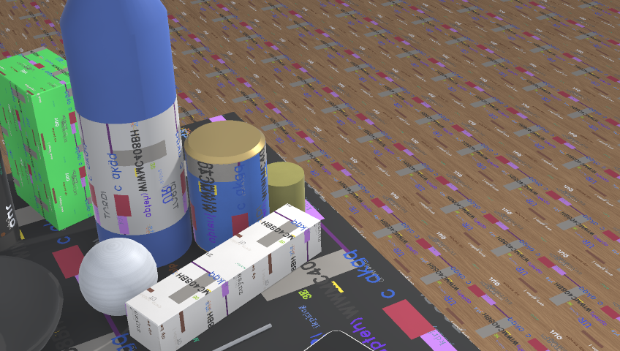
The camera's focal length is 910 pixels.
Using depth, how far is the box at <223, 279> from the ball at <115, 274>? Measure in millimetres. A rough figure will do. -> 89
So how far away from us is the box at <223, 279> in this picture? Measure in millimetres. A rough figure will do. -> 770
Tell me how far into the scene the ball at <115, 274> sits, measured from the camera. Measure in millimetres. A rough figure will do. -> 750
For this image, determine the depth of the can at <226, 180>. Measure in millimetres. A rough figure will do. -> 806
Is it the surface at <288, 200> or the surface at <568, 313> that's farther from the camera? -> surface at <568, 313>
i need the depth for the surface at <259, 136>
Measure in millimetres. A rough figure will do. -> 827
